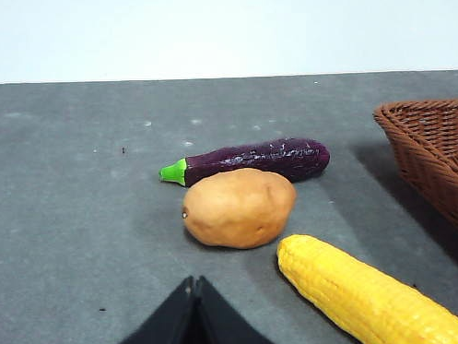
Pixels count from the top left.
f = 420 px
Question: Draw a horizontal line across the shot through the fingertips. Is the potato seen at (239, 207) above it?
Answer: Yes.

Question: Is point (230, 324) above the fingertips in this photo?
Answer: No.

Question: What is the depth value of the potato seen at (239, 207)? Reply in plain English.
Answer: Its depth is about 30 centimetres.

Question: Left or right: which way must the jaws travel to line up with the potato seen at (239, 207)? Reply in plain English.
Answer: Right, judging by the image.

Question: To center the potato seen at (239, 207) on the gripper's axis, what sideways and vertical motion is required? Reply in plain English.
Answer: You'd move 3 centimetres right and 4 centimetres down.

